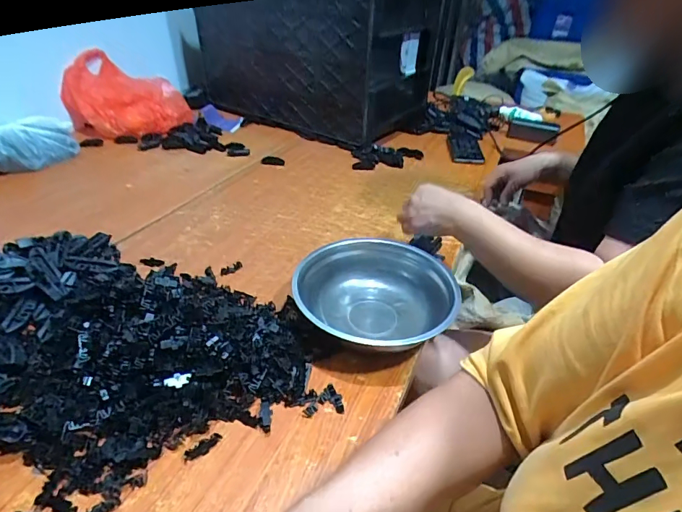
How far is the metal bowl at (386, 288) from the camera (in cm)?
53.5
